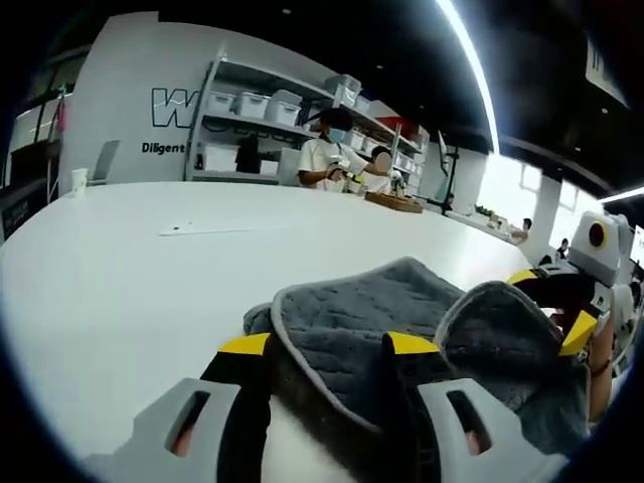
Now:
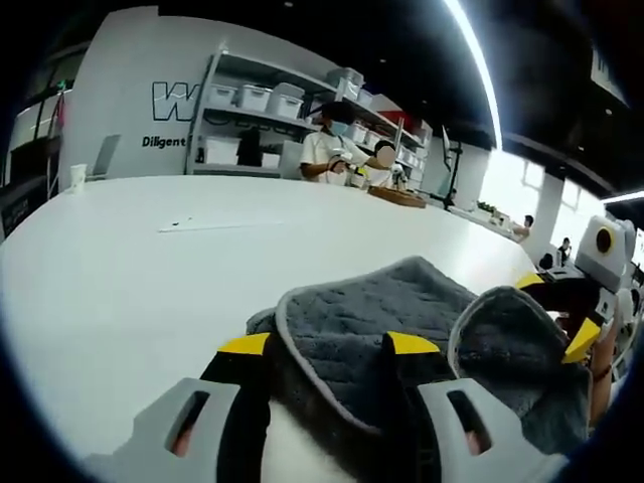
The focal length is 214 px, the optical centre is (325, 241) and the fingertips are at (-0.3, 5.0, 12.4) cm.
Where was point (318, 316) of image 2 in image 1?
[311, 312]
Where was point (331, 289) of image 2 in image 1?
[324, 287]
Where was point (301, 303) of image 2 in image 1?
[295, 299]
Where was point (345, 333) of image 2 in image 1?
[336, 327]
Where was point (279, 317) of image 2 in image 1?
[274, 312]
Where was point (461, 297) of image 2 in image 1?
[453, 296]
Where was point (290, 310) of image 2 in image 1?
[284, 305]
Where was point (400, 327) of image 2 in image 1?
[393, 324]
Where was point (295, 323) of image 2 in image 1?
[288, 317]
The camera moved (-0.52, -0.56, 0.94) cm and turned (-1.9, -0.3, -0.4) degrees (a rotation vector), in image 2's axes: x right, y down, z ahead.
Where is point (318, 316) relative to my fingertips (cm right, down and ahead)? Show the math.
In image 1: (311, 312)
Lens distortion: small
Corrected for the turn = (311, 312) rotated by (1.9, 0.3, 0.4) degrees = (312, 304)
Parallax in y = 304 - 316 = -12 px
Pixels from centre = 304 - 241 = 63 px
Depth = (focal length * move down - pixels from centre * move ahead) / parallax = (214 * (-0.56) - 63 * 0.94) / (-12) = (-119.84 - 59.22) / (-12) = -179.06 / (-12) = 14.9 cm
Right of the camera ≈ -0.5 cm
Down from the camera ≈ 5.5 cm
Offset = (right, down, depth) - fingertips = (-0.5, 5.5, 14.9) - (-0.3, 5.0, 12.4) = (-0.2, 0.5, 2.5) cm
If I closed now, would that point be between the fingertips? no
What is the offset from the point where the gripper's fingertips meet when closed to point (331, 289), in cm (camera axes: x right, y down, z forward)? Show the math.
In image 1: (324, 287)
Lens distortion: small
Corrected for the turn = (324, 287) rotated by (1.9, 0.3, 0.4) degrees = (325, 280)
Parallax in y = 280 - 289 = -9 px, too small to triangulate
Estimated depth ≈ 17.8 cm
Right of the camera = (x - centre x) * depth / focal length = (331 - 325) * 17.8 / 214 = 0.5 cm
Down from the camera = (y - centre y) * depth / focal length = (289 - 241) * 17.8 / 214 = 4.0 cm
Offset = (right, down, depth) - fingertips = (0.5, 4.0, 17.8) - (-0.3, 5.0, 12.4) = (0.8, -1.0, 5.4) cm
If I closed now, would that point be between the fingertips? no
